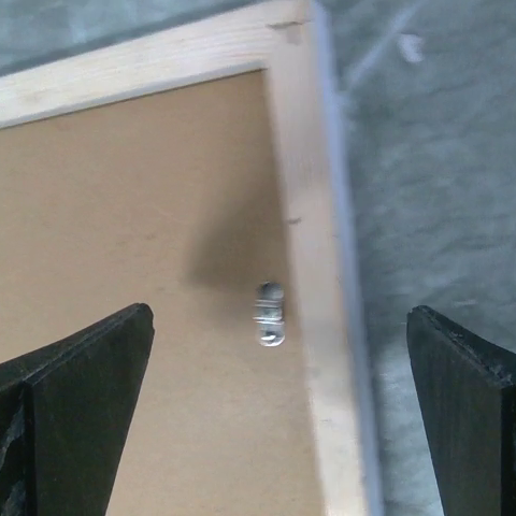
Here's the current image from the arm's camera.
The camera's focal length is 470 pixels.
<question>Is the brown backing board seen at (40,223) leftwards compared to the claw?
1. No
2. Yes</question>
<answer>2</answer>
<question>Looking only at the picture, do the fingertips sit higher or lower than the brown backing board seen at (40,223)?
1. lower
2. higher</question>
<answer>1</answer>
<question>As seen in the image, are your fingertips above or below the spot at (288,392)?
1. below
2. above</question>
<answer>2</answer>
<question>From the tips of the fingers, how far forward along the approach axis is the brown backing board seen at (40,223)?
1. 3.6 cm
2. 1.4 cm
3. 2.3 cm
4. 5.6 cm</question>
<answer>4</answer>
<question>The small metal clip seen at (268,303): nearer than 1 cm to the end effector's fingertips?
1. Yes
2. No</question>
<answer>2</answer>
